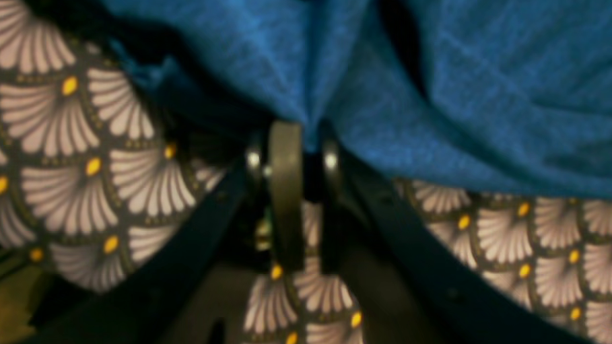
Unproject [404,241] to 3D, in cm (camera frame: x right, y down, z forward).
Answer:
(1.9, 1.3, 6.9)

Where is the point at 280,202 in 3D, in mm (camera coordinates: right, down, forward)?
(-7, 8, 98)

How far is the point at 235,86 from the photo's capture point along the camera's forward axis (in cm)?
10.8

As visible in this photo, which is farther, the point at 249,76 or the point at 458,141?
the point at 458,141

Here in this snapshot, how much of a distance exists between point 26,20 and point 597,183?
21.8cm

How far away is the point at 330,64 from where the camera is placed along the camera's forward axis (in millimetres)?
111

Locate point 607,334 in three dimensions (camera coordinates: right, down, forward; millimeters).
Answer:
(147, 79, 177)

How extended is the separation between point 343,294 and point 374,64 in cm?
9.1

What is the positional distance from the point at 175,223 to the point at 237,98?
2.10 inches

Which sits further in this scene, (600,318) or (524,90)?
(600,318)

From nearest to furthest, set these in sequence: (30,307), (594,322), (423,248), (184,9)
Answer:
(423,248) < (184,9) < (594,322) < (30,307)

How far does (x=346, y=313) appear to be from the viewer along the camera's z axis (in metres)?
0.151

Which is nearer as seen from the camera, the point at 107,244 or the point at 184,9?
the point at 184,9

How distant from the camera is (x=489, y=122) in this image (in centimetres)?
13.6

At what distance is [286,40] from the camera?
0.369ft

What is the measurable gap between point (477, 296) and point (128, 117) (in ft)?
0.398

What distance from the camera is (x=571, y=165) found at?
144 mm

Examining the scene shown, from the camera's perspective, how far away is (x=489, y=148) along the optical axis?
0.136 meters

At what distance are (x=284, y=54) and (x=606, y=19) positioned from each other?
131mm

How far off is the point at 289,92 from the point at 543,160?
0.340 ft

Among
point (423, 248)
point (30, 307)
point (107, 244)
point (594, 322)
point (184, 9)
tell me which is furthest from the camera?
point (30, 307)

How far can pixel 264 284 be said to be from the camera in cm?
14.5

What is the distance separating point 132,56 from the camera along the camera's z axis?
0.412ft
